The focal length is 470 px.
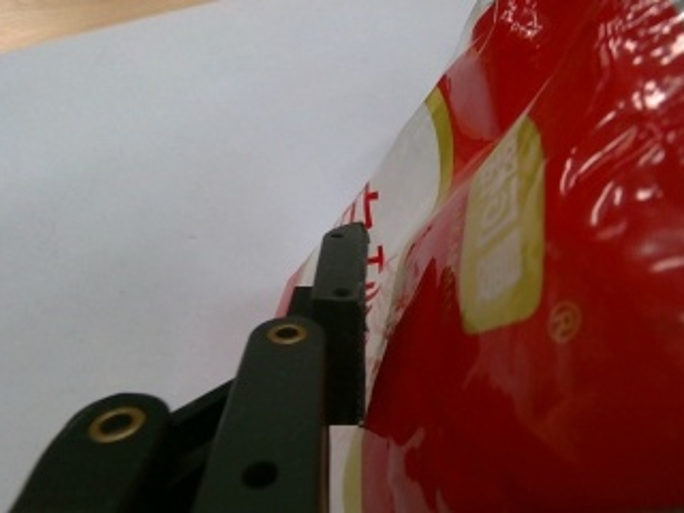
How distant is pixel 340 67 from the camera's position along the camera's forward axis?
35.7 centimetres

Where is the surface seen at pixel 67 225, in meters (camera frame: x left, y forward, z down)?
(0.132, 0.229, -0.015)

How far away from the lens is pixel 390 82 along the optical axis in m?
0.365

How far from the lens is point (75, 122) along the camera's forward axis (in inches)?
10.30

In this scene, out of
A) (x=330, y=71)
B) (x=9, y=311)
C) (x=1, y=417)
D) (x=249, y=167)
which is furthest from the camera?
(x=330, y=71)

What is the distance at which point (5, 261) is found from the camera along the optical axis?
212 mm

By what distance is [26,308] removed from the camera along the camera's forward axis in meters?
0.204

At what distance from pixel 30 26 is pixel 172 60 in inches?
3.90

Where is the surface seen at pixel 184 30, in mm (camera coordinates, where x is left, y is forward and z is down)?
(109, 328, -158)

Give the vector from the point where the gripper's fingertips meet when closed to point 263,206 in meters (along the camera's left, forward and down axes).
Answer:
(0.059, 0.157, -0.031)

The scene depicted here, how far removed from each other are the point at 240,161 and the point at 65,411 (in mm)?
158

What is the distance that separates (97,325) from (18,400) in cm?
3.9

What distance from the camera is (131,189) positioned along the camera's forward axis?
9.79 inches

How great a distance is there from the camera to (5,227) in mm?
220

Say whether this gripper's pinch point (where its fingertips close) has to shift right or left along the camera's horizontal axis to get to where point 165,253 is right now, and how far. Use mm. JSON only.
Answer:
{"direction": "left", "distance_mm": 102}

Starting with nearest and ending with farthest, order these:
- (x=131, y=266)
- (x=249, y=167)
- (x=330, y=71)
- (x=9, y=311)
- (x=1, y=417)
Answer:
(x=1, y=417) < (x=9, y=311) < (x=131, y=266) < (x=249, y=167) < (x=330, y=71)

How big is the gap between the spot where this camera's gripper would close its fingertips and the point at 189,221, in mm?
168

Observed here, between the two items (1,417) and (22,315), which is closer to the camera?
(1,417)

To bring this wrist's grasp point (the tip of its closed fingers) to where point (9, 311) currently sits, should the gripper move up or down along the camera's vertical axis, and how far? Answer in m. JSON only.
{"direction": "down", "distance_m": 0.021}

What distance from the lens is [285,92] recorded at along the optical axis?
0.324 meters

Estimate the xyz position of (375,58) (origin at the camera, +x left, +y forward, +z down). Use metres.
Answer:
(-0.027, 0.376, -0.161)

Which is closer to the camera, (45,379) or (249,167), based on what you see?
(45,379)

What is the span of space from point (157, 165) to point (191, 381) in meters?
0.124

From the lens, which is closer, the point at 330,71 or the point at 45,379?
the point at 45,379

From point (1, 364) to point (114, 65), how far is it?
191 millimetres

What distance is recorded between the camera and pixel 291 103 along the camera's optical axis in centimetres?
32.0

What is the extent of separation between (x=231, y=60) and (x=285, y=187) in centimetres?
11.4
